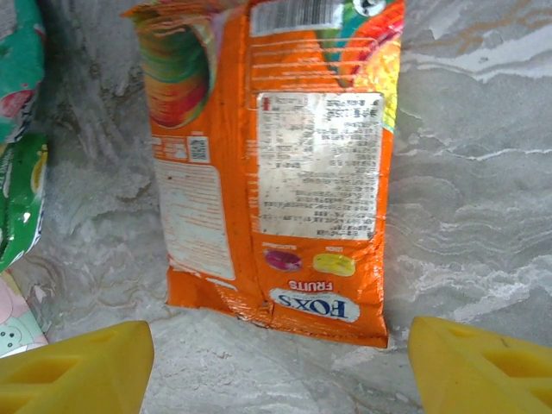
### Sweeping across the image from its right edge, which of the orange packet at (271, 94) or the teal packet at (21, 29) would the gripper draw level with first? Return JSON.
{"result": "the orange packet"}

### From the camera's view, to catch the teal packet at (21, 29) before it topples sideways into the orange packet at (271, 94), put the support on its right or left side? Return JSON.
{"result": "right"}

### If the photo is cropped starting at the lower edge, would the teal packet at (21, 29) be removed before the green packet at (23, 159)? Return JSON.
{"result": "no"}

